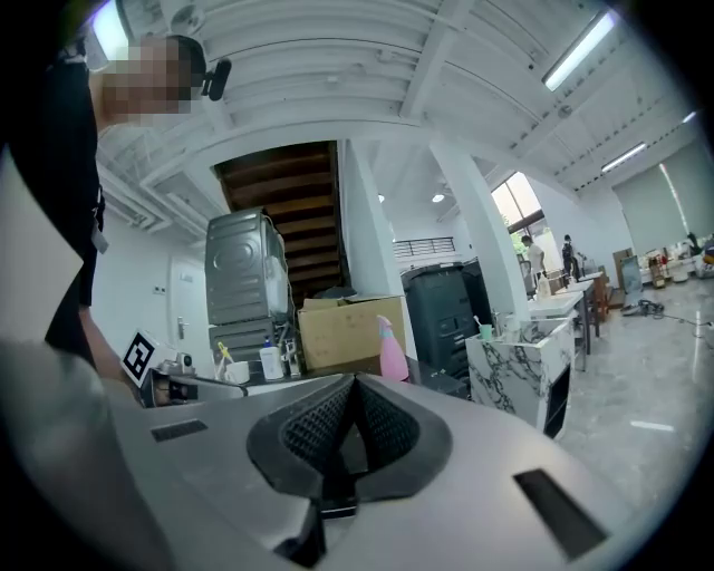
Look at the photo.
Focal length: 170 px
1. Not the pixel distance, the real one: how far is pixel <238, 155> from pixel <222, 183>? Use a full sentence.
The segment joining pixel <238, 155> and pixel <222, 183> has a length of 41 centimeters.
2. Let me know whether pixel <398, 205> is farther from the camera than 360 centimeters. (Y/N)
Y
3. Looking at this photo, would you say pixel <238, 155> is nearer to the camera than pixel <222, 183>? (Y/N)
Y
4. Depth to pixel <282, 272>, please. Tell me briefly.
The image puts pixel <282, 272> at a depth of 133 centimeters.
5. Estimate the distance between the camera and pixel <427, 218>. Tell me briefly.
The range from the camera to pixel <427, 218> is 579 centimeters.
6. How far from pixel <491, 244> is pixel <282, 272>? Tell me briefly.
distance from pixel <282, 272> to pixel <491, 244> is roughly 169 centimeters
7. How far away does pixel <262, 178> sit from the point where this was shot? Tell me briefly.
The distance from the camera to pixel <262, 178> is 151 centimeters.
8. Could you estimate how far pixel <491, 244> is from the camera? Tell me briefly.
The depth of pixel <491, 244> is 108 centimeters.
